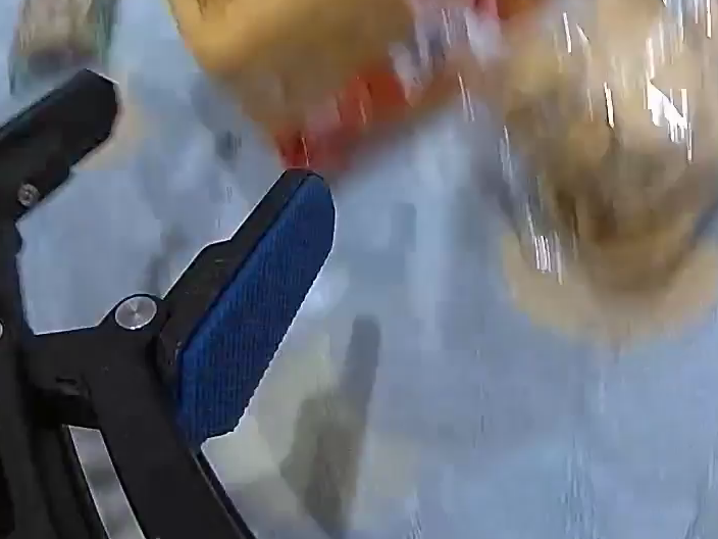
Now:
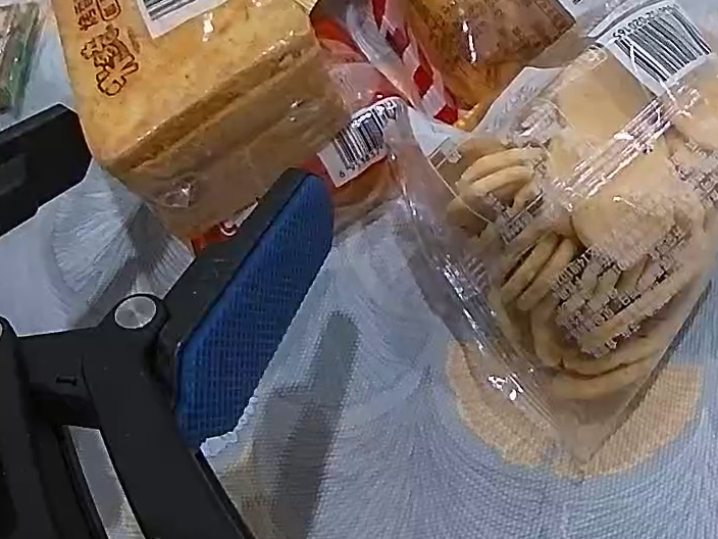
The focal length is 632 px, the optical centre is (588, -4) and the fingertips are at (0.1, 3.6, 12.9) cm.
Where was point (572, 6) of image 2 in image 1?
out of view
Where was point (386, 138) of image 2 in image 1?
[447, 46]
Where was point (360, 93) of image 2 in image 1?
[424, 9]
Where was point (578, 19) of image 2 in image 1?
out of view
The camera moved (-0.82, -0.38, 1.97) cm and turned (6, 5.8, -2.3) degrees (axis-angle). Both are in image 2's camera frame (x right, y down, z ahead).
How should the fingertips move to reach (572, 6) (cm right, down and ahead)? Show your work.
In image 1: out of view, so can't triangulate
Depth ≈ 16.7 cm
Right of the camera = (x − centre x) × depth / focal length = (572 − 588) × 16.7 / 632 = -0.4 cm
Down from the camera = (y − centre y) × depth / focal length = (6 − (-4)) × 16.7 / 632 = 0.3 cm
Offset = (right, down, depth) − fingertips = (-0.4, 0.3, 16.7) − (0.1, 3.6, 12.9) = (-0.5, -3.3, 3.8) cm
Is that point where the fingertips would close? no
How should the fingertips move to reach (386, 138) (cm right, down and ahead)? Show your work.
In image 1: (447, 46)
Lens distortion: too large to triangulate
Depth ≈ 14.1 cm
Right of the camera ≈ -4.8 cm
Down from the camera ≈ 3.4 cm
Offset = (right, down, depth) − fingertips = (-4.8, 3.4, 14.1) − (0.1, 3.6, 12.9) = (-4.9, -0.2, 1.2) cm
Is that point where the fingertips would close? maybe
